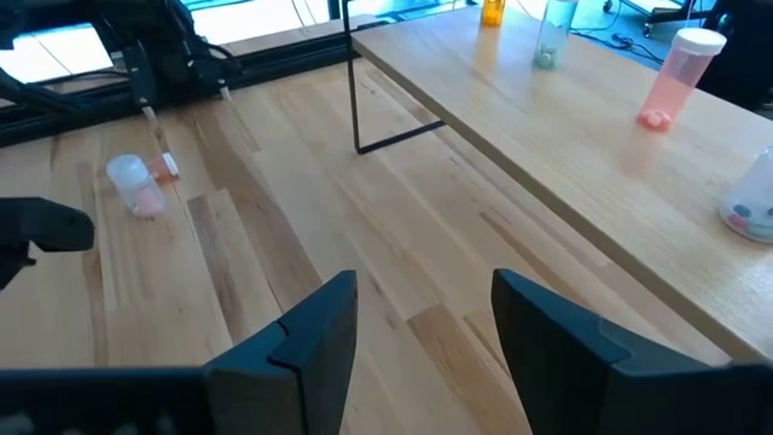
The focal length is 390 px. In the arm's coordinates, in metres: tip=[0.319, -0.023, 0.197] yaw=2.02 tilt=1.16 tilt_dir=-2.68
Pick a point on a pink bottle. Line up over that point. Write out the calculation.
Pink bottle: pixel (698, 42)
Where the gripper would land: below the image
Error right in the image ≈ 0.170 m
Error up in the image ≈ 0.175 m
Image right, in the arm's axes = (cos(yaw), sin(yaw)) = (cos(2.02), sin(2.02)) = (-0.434, 0.901)
Image up, in the arm's axes = (-sin(yaw), cos(yaw)) = (-0.901, -0.434)
Move = error right × image right + error up × image up = 0.170 × (-0.434, 0.901) + 0.175 × (-0.901, -0.434) = (-0.231, 0.077) m
New position = tip + move = (0.319, -0.023) + (-0.231, 0.077) = (0.088, 0.054) m
Length of the move = √((-0.231)² + 0.077²) = 0.243 m
Already lined up (within 0.02 m)? 0.243 ≥ 0.02, so no
